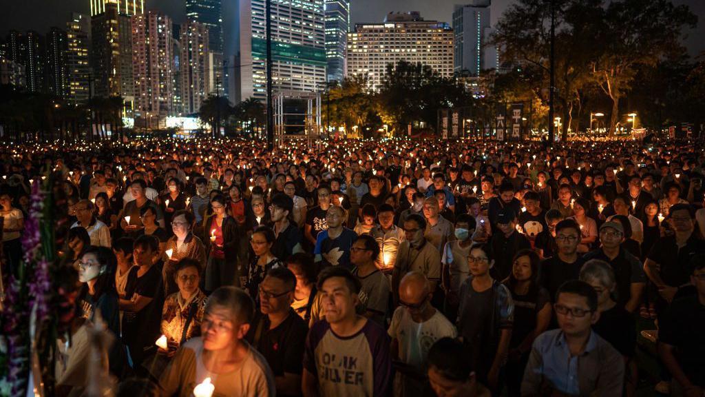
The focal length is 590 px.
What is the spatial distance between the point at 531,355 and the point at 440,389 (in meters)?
0.86

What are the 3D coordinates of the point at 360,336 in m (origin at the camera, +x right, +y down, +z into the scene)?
(0.04, 0.77, 3.35)

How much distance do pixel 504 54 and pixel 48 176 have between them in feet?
146

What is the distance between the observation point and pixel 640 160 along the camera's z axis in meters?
17.8

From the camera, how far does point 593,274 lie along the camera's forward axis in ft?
13.3

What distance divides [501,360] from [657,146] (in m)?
28.2

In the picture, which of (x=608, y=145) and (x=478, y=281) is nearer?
(x=478, y=281)

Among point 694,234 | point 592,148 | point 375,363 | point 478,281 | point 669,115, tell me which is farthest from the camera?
point 669,115

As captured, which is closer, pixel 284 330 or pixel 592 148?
pixel 284 330

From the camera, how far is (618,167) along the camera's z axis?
51.0 ft

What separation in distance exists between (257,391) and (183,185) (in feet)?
37.5

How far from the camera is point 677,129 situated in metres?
48.5

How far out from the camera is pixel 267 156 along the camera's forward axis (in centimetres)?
2202

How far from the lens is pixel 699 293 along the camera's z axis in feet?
12.5

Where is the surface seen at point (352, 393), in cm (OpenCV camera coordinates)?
(0, 110, 334)

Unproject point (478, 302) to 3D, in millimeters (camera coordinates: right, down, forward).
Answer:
(928, 766, 4391)

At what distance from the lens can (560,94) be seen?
1716 inches

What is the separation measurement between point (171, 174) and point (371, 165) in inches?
207

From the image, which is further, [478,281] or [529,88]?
[529,88]

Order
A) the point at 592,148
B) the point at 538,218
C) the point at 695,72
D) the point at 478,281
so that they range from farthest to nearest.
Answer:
the point at 592,148
the point at 695,72
the point at 538,218
the point at 478,281

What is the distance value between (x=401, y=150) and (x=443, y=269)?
21.7 m

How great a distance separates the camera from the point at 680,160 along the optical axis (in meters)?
14.8

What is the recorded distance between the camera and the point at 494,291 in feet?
14.3
